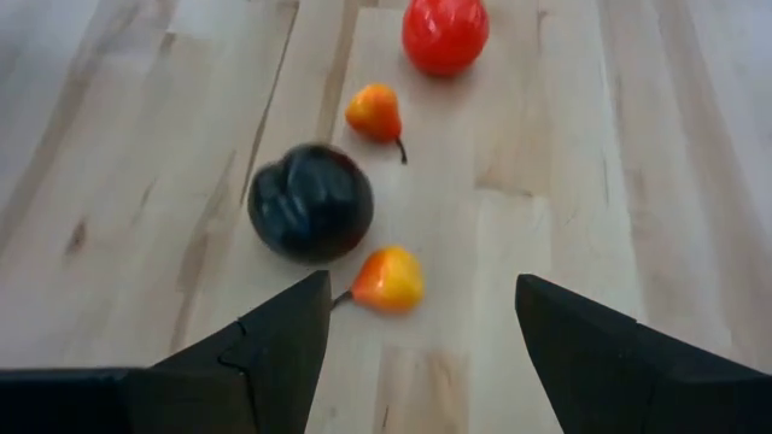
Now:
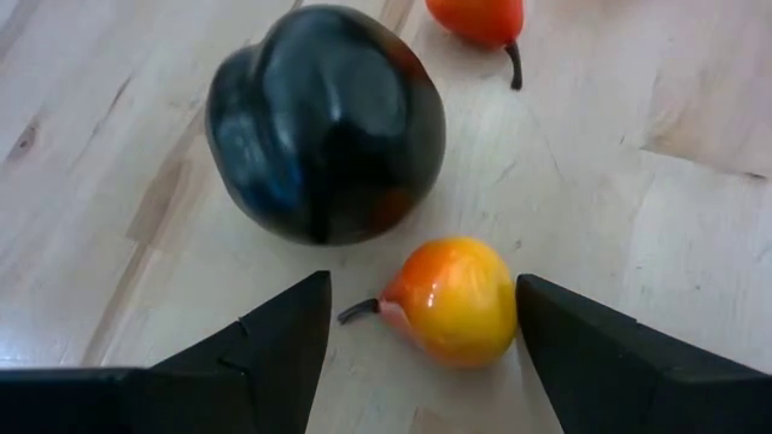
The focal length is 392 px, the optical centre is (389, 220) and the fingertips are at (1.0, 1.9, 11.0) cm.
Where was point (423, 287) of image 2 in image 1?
[375, 275]
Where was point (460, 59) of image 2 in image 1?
[371, 150]
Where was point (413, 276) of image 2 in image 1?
[369, 270]
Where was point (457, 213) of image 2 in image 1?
[385, 236]
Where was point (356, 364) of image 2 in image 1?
[345, 326]
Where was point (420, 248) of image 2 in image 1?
[370, 255]
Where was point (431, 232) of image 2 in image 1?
[373, 246]
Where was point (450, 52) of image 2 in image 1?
[364, 146]
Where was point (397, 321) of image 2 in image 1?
[363, 297]
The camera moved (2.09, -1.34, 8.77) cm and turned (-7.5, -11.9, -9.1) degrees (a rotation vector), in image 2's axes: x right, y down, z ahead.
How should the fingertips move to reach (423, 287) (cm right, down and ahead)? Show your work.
Same point in image 1: (375, 275)
Lens distortion: small
With the camera's turn undone = (375, 275) rotated by (7.5, 11.9, 9.1) degrees = (452, 227)
Shift in y = 227 - 287 = -60 px
Pixels from centre = 227 - 220 = 7 px
Depth = (focal length × move down - pixels from centre × move ahead) / shift = (392 × (-1.34) - 7 × 8.77) / (-60) = (-525.28 - 61.39) / (-60) = -586.67 / (-60) = 9.8 cm
Right of the camera = (x - centre x) × depth / focal length = (423 - 389) × 9.8 / 392 = 0.9 cm
Down from the camera = (y - centre y) × depth / focal length = (287 - 220) × 9.8 / 392 = 1.7 cm
From the fingertips = (right, down, depth) - fingertips = (0.9, 1.7, 9.8) - (1.0, 1.9, 11.0) = (-0.1, -0.2, -1.2) cm
If I closed now, would that point be between the fingertips? yes
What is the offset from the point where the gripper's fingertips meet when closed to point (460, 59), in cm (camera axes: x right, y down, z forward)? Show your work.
Same point in image 1: (371, 150)
Lens distortion: small
With the camera's turn undone = (371, 150) rotated by (7.5, 11.9, 9.1) degrees = (470, 99)
Shift in y = 99 - 59 = 40 px
Pixels from centre = 99 - 220 = -121 px
Depth = (focal length × move down - pixels from centre × move ahead) / shift = (392 × (-1.34) - (-121) × 8.77) / 40 = (-525.28 - (-1061.17)) / 40 = 535.89 / 40 = 13.4 cm
Right of the camera = (x - centre x) × depth / focal length = (460 - 389) × 13.4 / 392 = 2.4 cm
Down from the camera = (y - centre y) × depth / focal length = (59 - 220) × 13.4 / 392 = -5.5 cm
From the fingertips = (right, down, depth) - fingertips = (2.4, -5.5, 13.4) - (1.0, 1.9, 11.0) = (1.4, -7.4, 2.4) cm
If I closed now, would that point be between the fingertips? no
